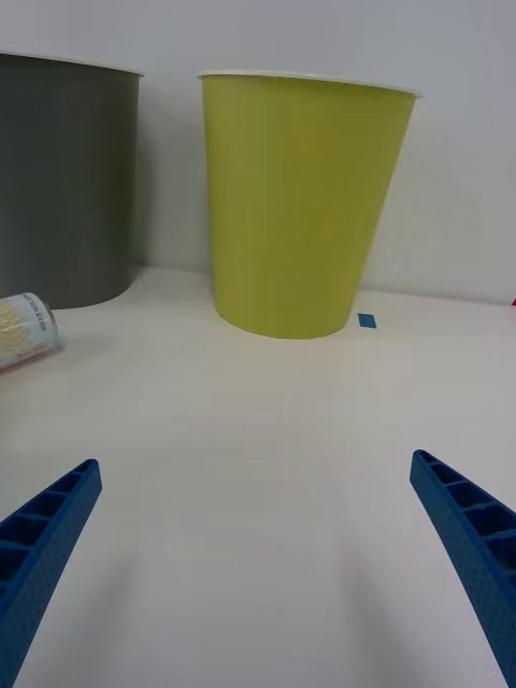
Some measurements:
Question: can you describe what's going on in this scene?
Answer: two bins, one dark gray and one yellow-green, stand on a white surface against a pale wall. a small can or similar container lies on its side at the left edge, and there's a little blue square near the yellow-green bin. two blue gripper fingers reach in from the bottom corners.

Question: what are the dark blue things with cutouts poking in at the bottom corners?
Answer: gripper fingers

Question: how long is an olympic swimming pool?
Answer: an olympic swimming pool is 50 meters long.

Question: Can you tell how far the gray bin at <65, 177> is from the camera? A rough figure will do.
Answer: Looking through the camera, the gray bin at <65, 177> is about 0.39 m away.

Question: between point <464, 462> and the light green bin at <303, 205> which is further from camera
Answer: Comparing the light green bin at <303, 205> and point <464, 462>, the more distant object is the light green bin at <303, 205>.

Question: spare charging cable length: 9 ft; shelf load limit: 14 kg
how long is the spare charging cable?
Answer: the spare charging cable is 9 ft long.

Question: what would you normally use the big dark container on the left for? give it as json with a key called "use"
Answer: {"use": "holding trash or waste"}

Question: Which sits closer to the camera, point <418, 183> or point <329, 200>, in this frame?
Answer: When point <418, 183> and point <329, 200> are compared by distance to the camera, the closer is point <329, 200>.

